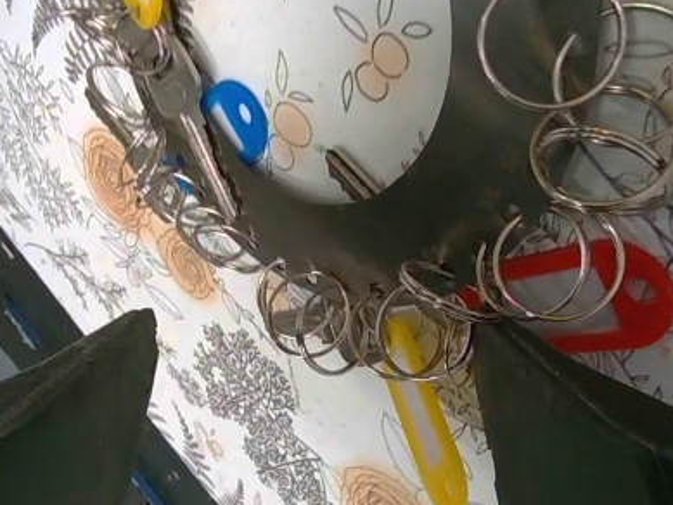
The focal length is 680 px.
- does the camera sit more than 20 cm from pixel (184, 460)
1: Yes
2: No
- 1
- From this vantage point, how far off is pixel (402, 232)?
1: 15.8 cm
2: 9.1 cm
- 1
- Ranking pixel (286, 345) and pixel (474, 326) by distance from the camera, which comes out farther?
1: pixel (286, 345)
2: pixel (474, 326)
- 1
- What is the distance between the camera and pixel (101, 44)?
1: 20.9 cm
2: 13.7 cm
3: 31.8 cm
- 1
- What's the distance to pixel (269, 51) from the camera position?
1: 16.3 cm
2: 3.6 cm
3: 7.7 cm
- 1
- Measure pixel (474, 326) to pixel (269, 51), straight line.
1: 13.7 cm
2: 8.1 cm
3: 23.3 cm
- 2
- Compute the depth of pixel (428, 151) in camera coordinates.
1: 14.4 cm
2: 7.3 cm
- 1
